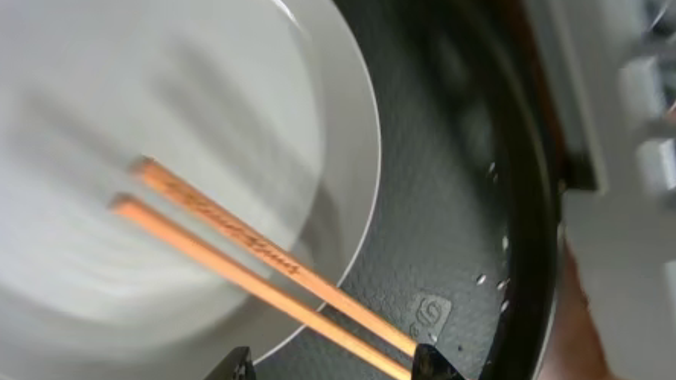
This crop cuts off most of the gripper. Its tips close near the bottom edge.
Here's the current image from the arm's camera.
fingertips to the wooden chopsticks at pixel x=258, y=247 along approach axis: 9 cm
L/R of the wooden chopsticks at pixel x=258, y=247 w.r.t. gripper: left
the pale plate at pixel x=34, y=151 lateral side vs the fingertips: left
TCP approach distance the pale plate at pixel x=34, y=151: 10 cm
